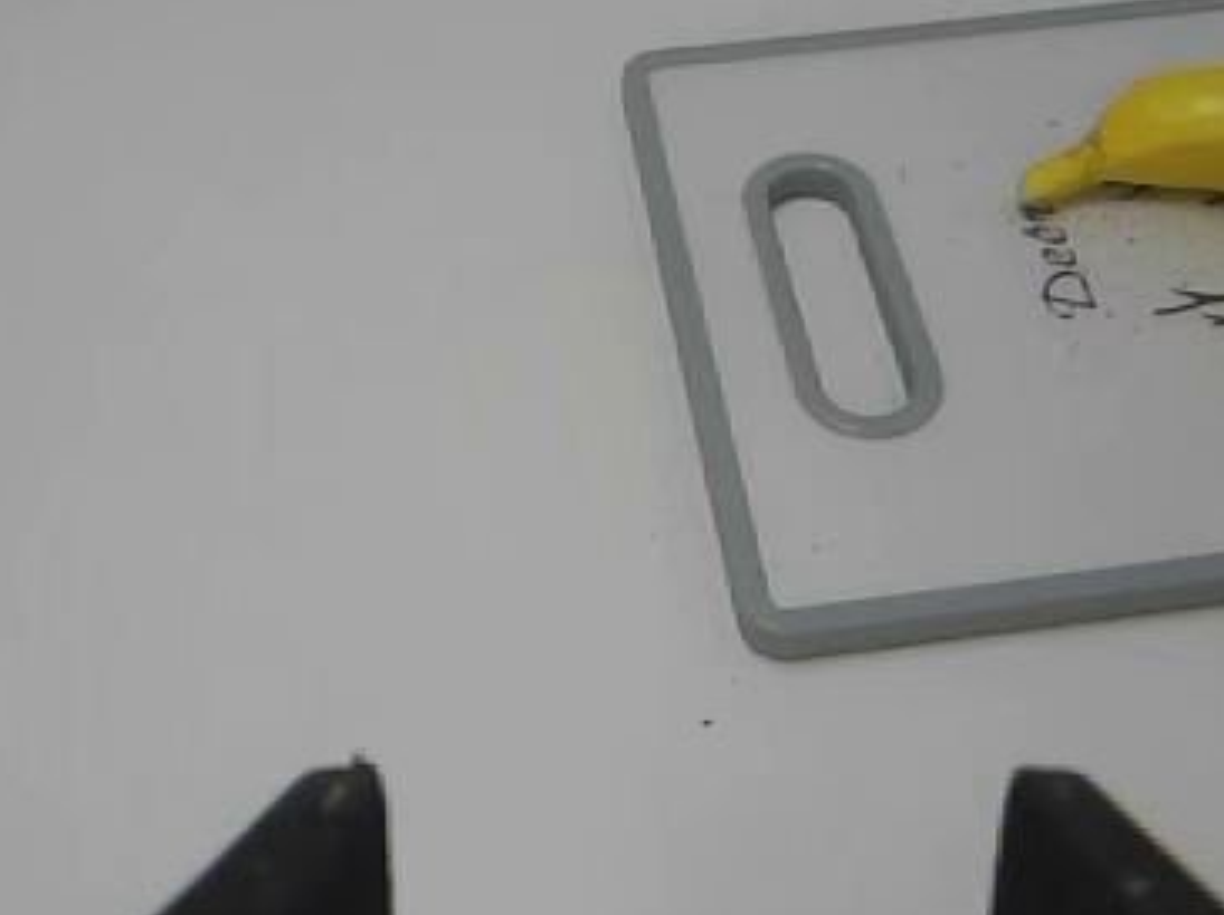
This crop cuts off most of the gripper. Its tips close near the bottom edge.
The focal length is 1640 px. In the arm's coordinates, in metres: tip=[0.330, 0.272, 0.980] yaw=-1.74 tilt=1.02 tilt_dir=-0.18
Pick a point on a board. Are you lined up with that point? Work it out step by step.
Board: at (685, 306)
Where the gripper would land if it went straight down: below the picture
Gap right in the picture ≈ 0.007 m
Gap up in the picture ≈ 0.267 m
Picture right, in the arm's axes = (cos(yaw), sin(yaw)) = (cos(-1.74), sin(-1.74)) = (-0.168, -0.986)
Picture up, in the arm's axes = (-sin(yaw), cos(yaw)) = (0.986, -0.168)
Move = gap right × picture right + gap up × picture up = 0.007 × (-0.168, -0.986) + 0.267 × (0.986, -0.168) = (0.262, -0.052) m
New position = tip + move = (0.330, 0.272) + (0.262, -0.052) = (0.592, 0.220) m
Length of the move = √(0.262² + (-0.052)²) = 0.267 m
Lined up (within 0.02 m)? 0.267 ≥ 0.02, so no
